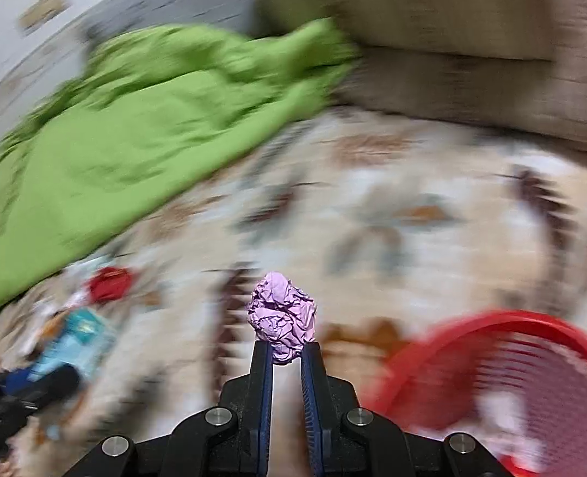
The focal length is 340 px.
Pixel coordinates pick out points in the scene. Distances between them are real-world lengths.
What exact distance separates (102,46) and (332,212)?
2.752 feet

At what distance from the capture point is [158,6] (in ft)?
2.362

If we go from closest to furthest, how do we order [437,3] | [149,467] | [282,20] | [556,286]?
1. [149,467]
2. [556,286]
3. [437,3]
4. [282,20]

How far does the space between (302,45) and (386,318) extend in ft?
1.917

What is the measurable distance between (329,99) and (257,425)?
28.18 inches

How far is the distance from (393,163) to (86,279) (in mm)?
534

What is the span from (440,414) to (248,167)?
53.1 cm

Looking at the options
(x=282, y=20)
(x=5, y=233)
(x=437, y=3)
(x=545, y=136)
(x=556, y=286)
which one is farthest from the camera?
(x=282, y=20)

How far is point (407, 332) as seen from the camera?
0.840 feet

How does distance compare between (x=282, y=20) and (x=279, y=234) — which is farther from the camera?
(x=282, y=20)

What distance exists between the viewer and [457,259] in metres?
0.284

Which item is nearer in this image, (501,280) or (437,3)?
(501,280)

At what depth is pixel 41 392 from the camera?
13.2cm

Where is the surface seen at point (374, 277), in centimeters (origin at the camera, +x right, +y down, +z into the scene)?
(7.6, 3.6, 30.5)

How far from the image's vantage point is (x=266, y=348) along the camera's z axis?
11.3cm

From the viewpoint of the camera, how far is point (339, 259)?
34.0cm

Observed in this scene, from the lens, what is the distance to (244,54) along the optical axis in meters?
0.703

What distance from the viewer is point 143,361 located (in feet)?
1.089

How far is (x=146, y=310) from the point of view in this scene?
0.410 meters

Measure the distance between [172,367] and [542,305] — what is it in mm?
361

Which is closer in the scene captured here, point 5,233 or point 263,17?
point 5,233

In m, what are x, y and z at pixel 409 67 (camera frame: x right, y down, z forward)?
(0.214, -0.317, 0.529)

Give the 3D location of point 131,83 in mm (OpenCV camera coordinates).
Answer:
(-421, -419, 741)
